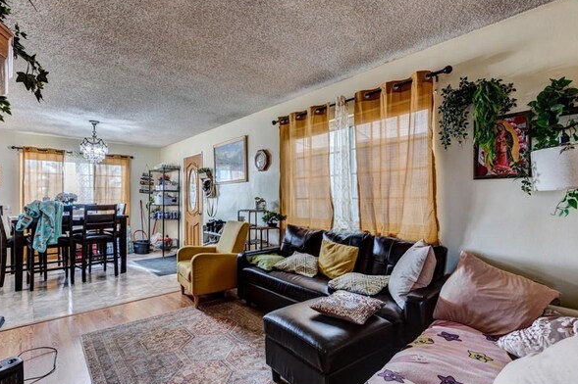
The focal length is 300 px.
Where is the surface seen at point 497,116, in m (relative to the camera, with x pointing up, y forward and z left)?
(0.53, 2.09, -1.46)

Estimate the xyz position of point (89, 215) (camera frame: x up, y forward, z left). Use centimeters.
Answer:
(-33, 417, 283)

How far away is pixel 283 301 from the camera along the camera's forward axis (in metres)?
2.71

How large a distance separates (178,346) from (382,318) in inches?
64.0

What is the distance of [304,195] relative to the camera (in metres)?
3.52

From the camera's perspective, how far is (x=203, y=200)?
5.70 metres

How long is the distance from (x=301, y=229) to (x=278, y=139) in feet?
4.36

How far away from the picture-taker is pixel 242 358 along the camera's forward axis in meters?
2.17

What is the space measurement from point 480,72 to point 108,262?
5.34 m

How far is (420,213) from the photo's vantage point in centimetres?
251

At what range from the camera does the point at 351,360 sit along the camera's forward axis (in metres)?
1.62

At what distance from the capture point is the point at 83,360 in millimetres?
2146

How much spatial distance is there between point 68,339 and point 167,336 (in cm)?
83

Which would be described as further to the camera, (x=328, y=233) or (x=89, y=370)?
(x=328, y=233)

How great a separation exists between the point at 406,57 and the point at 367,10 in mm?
919

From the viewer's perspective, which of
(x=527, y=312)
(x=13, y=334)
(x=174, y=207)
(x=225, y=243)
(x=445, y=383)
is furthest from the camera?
(x=174, y=207)

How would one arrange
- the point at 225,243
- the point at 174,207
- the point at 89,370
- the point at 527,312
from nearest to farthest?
the point at 527,312, the point at 89,370, the point at 225,243, the point at 174,207

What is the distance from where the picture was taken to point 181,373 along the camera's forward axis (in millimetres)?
1991

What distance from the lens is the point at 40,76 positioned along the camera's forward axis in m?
1.41

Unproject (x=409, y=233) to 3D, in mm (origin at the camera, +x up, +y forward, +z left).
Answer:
(-364, 2579, -1049)

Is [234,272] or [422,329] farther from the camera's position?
[234,272]

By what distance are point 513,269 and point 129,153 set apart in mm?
7035

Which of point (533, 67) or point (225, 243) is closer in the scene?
point (533, 67)
